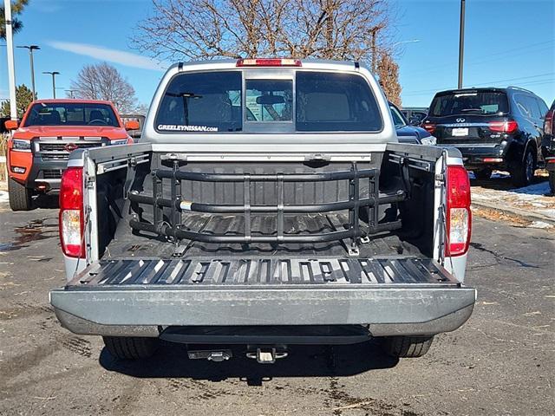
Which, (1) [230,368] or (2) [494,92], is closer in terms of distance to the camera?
(1) [230,368]

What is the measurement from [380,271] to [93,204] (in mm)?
1643

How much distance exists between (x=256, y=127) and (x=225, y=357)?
1959 mm

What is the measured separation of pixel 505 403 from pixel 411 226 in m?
1.20

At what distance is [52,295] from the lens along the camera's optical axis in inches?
105

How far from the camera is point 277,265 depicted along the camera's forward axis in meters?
3.09

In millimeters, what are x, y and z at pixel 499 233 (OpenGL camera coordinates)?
(3387, -391, -8320)

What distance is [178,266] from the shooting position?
3053 mm

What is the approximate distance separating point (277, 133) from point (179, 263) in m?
1.45

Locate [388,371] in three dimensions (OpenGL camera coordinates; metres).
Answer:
(0.76, -1.12, -3.72)

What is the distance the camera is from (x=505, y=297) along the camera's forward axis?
17.3 feet

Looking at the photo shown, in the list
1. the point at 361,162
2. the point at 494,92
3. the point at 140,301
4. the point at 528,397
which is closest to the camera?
the point at 140,301

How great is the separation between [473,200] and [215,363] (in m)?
8.48

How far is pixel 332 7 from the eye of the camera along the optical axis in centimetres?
1523

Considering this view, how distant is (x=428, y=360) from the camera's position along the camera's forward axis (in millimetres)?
3887

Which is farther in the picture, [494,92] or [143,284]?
[494,92]

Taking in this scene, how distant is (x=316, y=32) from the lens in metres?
15.5

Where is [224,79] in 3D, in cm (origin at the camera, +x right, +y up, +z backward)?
(-43, 105, -443)

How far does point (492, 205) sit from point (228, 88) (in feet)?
24.1

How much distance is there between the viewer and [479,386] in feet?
11.5

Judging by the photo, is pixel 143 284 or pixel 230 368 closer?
pixel 143 284

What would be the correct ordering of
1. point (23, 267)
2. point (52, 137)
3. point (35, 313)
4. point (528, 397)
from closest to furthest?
point (528, 397) → point (35, 313) → point (23, 267) → point (52, 137)

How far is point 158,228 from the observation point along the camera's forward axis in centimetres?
339
